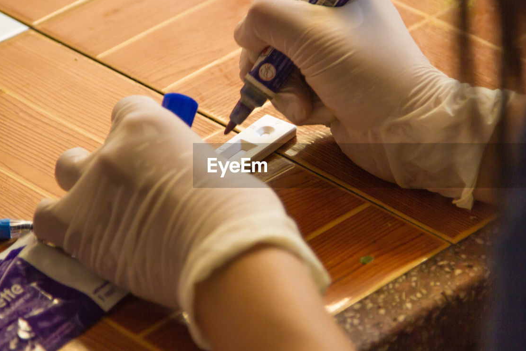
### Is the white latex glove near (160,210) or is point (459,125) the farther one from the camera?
Point (459,125).

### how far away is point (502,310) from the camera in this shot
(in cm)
Around 37.2 cm.

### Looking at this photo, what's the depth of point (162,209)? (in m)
Around 0.521 m.

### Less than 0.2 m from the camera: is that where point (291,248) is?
No.

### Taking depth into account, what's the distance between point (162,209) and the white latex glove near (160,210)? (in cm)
Around 0.2 cm.

